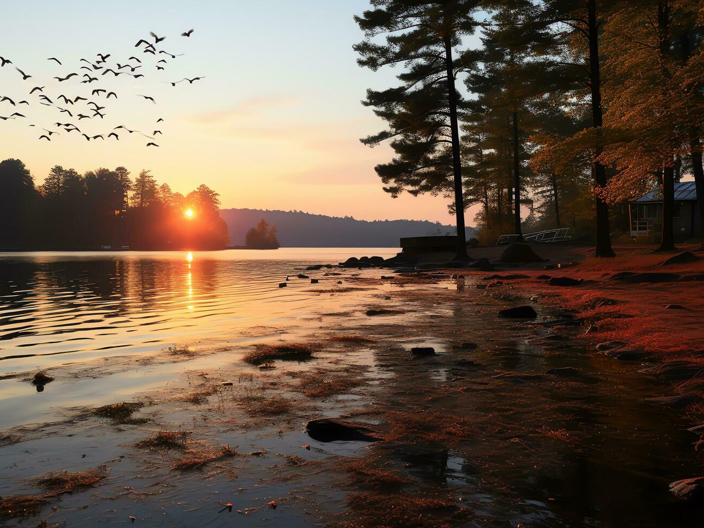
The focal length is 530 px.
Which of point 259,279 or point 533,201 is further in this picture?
point 533,201

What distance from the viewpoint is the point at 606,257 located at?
26101 mm

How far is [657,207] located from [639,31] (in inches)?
1004

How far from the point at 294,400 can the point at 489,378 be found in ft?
9.40

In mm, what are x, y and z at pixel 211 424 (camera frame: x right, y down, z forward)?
(-1594, 1813, 5901)

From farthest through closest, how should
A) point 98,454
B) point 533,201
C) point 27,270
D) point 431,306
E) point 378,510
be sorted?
point 533,201
point 27,270
point 431,306
point 98,454
point 378,510

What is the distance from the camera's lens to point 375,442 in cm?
537

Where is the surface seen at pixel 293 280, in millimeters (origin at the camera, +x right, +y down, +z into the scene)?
(-3374, 935, 30085)

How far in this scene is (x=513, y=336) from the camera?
36.1ft

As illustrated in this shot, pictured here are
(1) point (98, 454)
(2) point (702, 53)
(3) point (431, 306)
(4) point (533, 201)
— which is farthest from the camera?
(4) point (533, 201)

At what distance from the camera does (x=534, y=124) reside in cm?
4603

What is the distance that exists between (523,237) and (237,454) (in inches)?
1783

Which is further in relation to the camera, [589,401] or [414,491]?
[589,401]

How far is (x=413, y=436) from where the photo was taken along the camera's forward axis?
5.54m

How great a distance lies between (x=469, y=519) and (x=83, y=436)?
13.3 feet

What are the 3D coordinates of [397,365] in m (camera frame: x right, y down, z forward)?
(0.72, 1.66, 8.80)

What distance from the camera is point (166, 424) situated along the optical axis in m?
5.89

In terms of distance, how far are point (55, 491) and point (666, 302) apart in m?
13.7

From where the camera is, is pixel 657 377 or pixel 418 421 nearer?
pixel 418 421

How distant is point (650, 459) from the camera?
4.91 m

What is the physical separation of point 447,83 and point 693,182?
94.1 ft

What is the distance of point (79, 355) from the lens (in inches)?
390

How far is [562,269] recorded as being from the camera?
26660 mm
